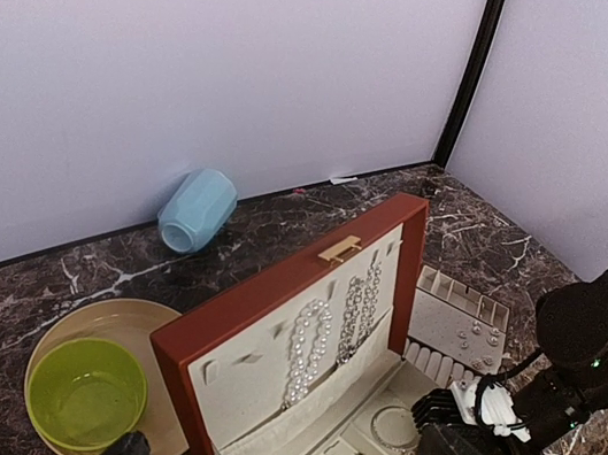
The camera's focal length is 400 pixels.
Input: Is the green bowl @ 86,400 neither right of the centre nor in the exact middle of the photo?
Output: yes
Input: Starting from the middle of the photo, should the arm slide left or right to touch the plate @ 124,322?
Output: left
Input: Taking min over x of the image's centre point and the plate @ 124,322, which would be picked, the object or the centre?
Output: the object
